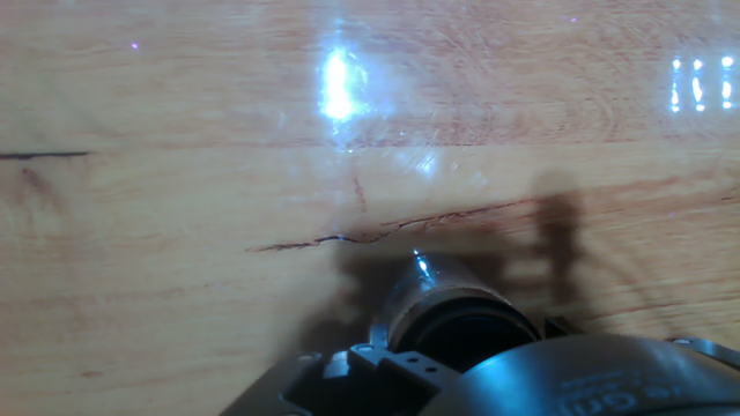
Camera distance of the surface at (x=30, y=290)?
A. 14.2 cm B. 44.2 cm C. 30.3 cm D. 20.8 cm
C

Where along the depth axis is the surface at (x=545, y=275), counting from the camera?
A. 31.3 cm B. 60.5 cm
A

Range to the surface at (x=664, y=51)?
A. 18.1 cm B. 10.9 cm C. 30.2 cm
C

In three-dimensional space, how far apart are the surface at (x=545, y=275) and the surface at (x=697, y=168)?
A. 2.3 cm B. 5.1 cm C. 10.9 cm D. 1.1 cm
C

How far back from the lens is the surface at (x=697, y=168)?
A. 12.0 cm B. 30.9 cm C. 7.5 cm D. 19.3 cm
B

